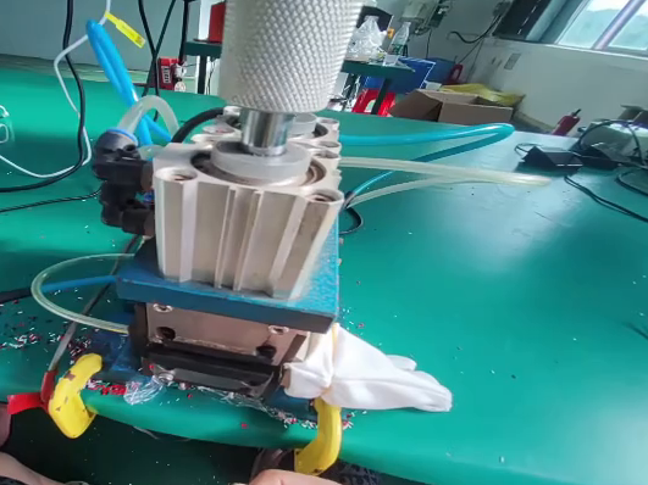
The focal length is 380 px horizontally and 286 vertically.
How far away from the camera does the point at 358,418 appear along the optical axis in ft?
0.835

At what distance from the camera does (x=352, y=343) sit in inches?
8.68

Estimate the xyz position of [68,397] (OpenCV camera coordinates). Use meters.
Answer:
(-0.150, 0.122, 0.183)

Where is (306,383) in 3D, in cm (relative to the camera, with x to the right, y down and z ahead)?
(-0.8, 9.8, 19.2)

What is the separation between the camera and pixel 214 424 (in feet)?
0.725

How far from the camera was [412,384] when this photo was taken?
22.2 cm

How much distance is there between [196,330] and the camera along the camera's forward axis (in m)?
0.170

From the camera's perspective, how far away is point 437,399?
235 millimetres

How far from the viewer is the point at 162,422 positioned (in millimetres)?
214

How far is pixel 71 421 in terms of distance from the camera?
196 mm

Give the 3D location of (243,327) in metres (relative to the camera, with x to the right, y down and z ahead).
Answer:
(-0.036, 0.052, 0.169)

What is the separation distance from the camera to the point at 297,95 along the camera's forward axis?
108mm
